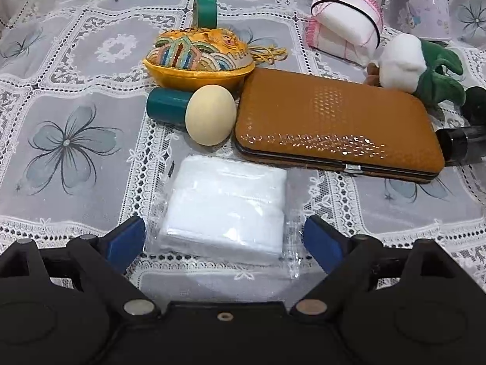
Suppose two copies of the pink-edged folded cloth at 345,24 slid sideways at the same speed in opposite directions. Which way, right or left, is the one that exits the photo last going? left
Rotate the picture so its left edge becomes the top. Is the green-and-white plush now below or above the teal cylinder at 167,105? below
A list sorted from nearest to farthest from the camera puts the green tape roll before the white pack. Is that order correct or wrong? wrong
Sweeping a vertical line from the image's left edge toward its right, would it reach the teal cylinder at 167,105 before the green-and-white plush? yes
